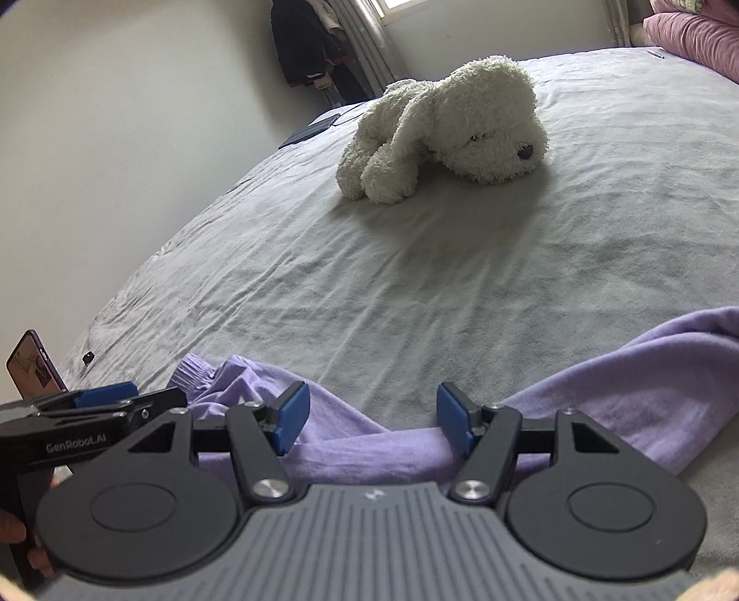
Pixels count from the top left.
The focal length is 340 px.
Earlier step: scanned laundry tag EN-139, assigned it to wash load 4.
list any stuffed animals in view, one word Dog
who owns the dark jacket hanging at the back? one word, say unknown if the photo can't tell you Unknown
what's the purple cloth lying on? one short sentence The purple cloth is lying on a bed with a grey sheet.
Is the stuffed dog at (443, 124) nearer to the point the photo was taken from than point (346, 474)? no
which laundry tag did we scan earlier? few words Tag EN-139
